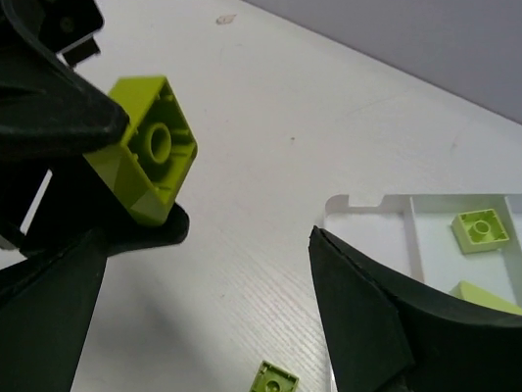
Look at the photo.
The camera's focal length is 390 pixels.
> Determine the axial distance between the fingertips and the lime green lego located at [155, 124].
Around 0.017 m.
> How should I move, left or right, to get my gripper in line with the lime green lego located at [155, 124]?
Left.
